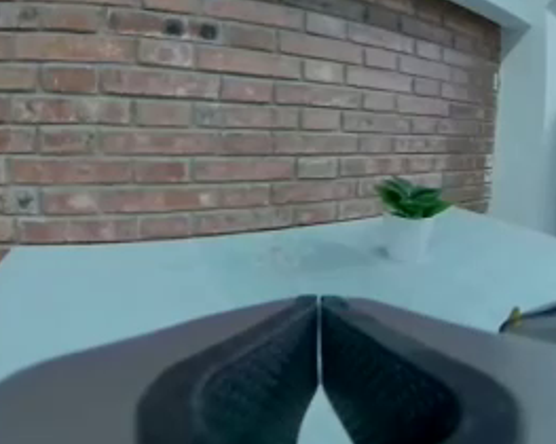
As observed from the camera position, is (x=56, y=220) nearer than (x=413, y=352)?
No

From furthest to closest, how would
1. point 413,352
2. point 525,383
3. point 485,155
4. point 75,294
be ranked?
point 485,155 → point 75,294 → point 413,352 → point 525,383

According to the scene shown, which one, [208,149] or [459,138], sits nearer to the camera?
[208,149]

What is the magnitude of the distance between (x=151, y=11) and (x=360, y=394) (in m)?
0.68

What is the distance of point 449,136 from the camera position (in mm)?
909

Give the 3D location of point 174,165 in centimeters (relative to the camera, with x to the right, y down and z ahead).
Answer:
(-21.3, -10.9, 63.8)

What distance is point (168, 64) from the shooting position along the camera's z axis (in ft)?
1.86

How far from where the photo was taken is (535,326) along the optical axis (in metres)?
0.15

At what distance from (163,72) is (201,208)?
0.29m

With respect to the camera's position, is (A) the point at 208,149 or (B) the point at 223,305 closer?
(B) the point at 223,305

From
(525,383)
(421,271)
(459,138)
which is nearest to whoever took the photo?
(525,383)

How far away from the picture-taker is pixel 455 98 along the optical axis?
2.877ft

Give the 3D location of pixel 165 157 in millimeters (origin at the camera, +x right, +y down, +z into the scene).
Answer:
(-228, -124, 627)

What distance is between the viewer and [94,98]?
541 millimetres

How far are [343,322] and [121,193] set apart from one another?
2.047 feet

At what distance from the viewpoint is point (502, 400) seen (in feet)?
0.16

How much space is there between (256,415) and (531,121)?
1.27m

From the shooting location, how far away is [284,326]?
9.4 centimetres

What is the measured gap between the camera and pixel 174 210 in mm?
667

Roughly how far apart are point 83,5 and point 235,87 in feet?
1.14

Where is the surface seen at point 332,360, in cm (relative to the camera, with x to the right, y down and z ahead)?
(1.7, 4.5, 10.3)

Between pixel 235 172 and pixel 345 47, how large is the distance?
0.41 meters

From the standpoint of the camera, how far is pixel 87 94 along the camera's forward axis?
21.04 inches
